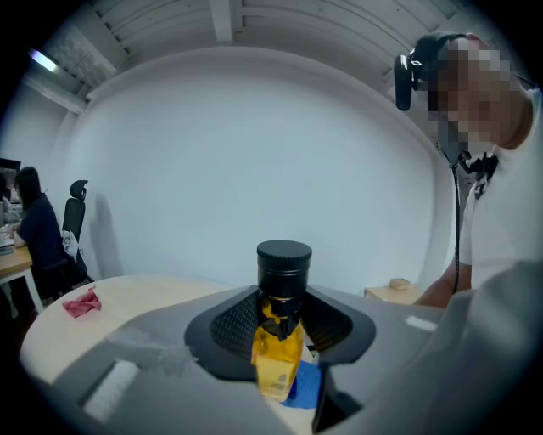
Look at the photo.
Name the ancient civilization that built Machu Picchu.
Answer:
Machu Picchu was built by the Inca civilization.
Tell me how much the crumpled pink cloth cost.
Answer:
Can't tell from the photo.
distance from camera to the surface at <157, 222>? Measure in cm. Answer in JSON.
Answer:
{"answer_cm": 68.4}
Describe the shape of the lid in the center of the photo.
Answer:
Short, round cylinder.
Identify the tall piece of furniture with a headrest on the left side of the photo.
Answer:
It is a black office chair with a headrest.
